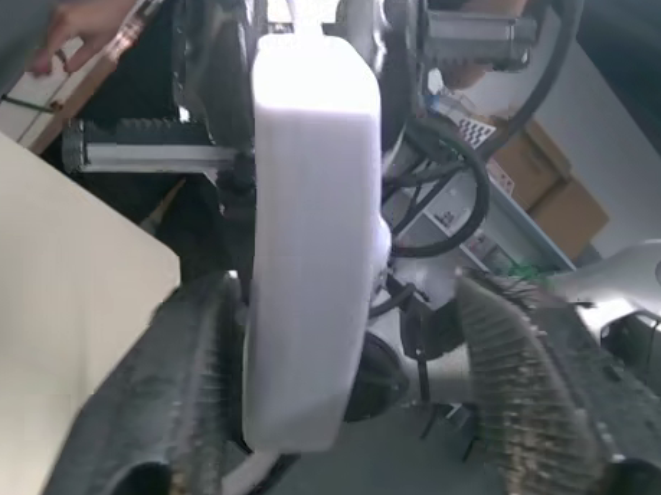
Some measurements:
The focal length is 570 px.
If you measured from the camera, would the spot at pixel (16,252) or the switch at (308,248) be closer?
The switch at (308,248).
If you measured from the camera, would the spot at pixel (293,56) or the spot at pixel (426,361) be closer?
The spot at pixel (293,56).
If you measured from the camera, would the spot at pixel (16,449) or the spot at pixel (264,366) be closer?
The spot at pixel (264,366).
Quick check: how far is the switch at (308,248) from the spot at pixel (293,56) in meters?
Approximately 0.025 metres.
